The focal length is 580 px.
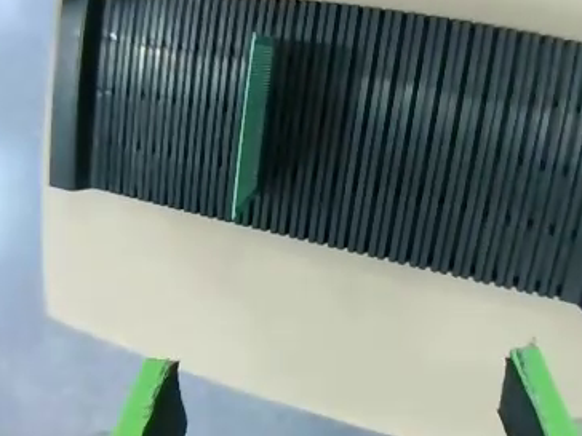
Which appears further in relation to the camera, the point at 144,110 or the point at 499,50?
the point at 144,110

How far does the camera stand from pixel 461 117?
378 millimetres

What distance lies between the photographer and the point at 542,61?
0.347 m

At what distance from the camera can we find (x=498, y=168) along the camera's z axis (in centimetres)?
37.6

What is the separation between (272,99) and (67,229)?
26.4 centimetres

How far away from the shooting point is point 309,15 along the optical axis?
40.1 centimetres

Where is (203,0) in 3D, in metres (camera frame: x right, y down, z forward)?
(-0.071, -0.169, 0.430)

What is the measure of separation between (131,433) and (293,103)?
33.9cm

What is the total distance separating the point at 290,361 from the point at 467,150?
0.775ft

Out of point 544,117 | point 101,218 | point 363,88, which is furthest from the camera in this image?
point 101,218

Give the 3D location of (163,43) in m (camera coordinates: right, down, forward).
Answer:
(-0.105, -0.140, 0.449)

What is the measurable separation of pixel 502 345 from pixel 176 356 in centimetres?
29.9

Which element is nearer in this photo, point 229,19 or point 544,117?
point 544,117

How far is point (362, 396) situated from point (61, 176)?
322 millimetres

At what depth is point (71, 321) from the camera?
582mm

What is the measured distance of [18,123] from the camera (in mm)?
1725

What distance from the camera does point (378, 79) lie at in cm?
39.2

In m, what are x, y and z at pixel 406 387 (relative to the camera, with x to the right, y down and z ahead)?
(0.093, 0.139, 0.455)

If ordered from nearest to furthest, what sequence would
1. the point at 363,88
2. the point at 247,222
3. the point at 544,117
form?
the point at 544,117 < the point at 363,88 < the point at 247,222

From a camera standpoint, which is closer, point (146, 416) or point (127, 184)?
point (146, 416)

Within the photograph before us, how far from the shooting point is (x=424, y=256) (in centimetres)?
40.8

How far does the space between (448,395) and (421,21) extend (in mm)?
289

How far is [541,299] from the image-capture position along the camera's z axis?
396 mm
